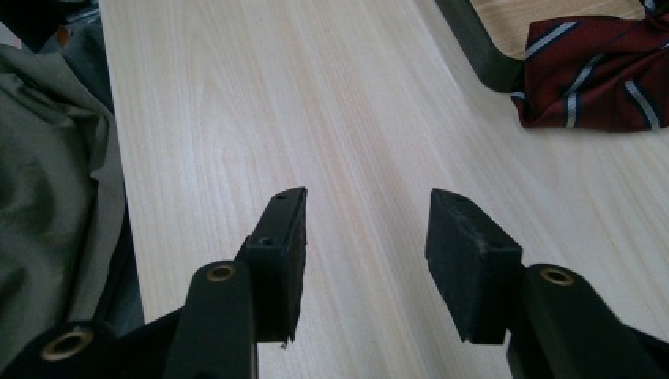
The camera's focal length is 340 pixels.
[request] Is the camera closer to the spot at x=79, y=245 than to the spot at x=357, y=169? Return a boolean.
[reply] False
[request] When you look at this picture and think about how far things are from the camera, which would you say is nearer, the spot at x=549, y=27 or the spot at x=534, y=206?
[reply] spot at x=549, y=27
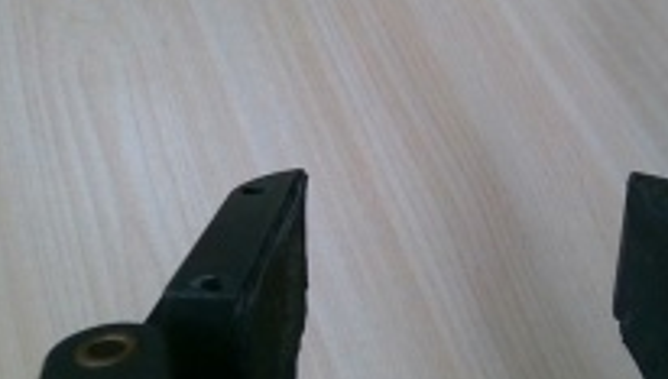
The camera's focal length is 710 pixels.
[request] Is the camera closer to the spot at x=209, y=273 than to the spot at x=329, y=241? Return a boolean.
[reply] True
[request] When you look at this picture and think about how far things are from the camera, which would you say is nearer, the spot at x=95, y=374 or the spot at x=572, y=344?
[reply] spot at x=95, y=374
